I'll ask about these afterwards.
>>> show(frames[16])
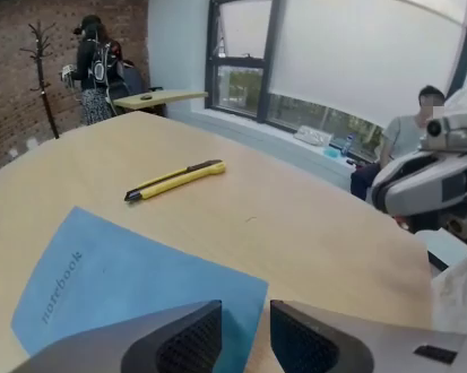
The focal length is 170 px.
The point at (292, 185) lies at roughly 27.5cm from the camera.
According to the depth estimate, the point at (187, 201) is 22.3cm from the camera.
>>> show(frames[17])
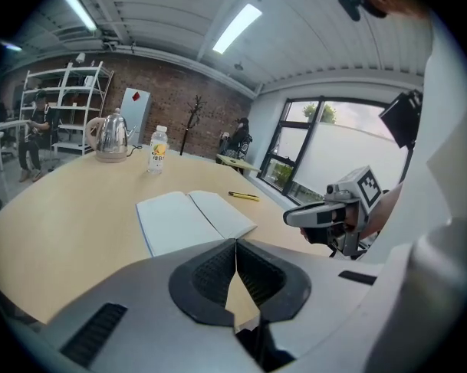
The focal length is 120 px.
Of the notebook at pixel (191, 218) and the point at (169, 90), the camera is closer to the notebook at pixel (191, 218).
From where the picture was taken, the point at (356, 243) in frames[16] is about 18.2cm away.
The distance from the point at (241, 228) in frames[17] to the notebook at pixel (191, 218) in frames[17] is 14.0cm.
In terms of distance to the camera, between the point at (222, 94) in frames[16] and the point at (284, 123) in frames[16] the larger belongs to the point at (222, 94) in frames[16].
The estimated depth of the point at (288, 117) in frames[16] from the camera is 193.9cm.
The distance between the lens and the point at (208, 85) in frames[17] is 240.6cm.
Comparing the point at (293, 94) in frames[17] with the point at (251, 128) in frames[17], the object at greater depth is the point at (251, 128) in frames[17].
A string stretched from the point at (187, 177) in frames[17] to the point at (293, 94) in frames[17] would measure 307.6cm.
